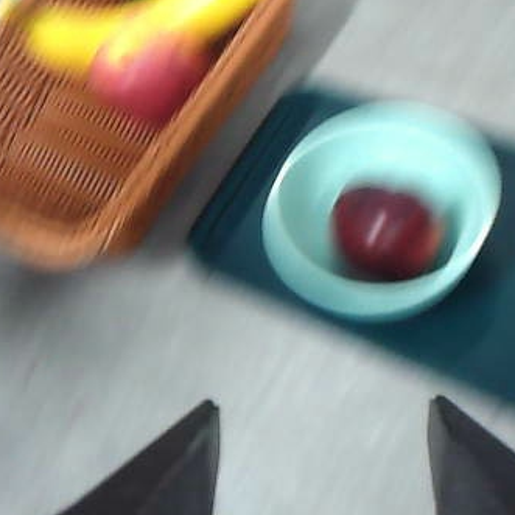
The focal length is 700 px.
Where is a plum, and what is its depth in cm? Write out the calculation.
Location: (389, 235)
Edges: (331, 223), (440, 245)
Apparent span = sqrt((440 - 331)**2 + (245 - 223)**2) = 111 px
Actual span ~ 5.9 cm
Distance = focal length * actual span / apparent span = 700 * 5.9 / 111 = 37.2 cm
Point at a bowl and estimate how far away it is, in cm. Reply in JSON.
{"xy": [413, 147], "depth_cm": 40.0}
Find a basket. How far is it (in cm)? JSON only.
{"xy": [64, 178], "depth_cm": 49.5}
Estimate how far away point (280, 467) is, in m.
0.37
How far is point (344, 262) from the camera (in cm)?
41.8
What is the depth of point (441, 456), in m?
0.11
